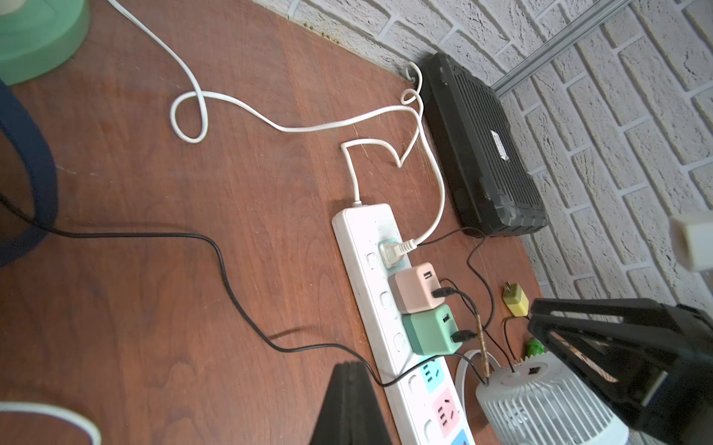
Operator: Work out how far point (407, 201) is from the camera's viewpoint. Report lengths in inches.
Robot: 15.0 inches
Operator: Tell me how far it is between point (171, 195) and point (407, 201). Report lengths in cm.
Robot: 29.3 centimeters
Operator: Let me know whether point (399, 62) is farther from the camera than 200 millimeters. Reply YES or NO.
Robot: YES
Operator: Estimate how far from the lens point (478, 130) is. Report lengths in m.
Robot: 0.490 meters
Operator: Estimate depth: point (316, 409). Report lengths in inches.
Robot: 8.4 inches
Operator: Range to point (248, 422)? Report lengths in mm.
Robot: 183 millimeters
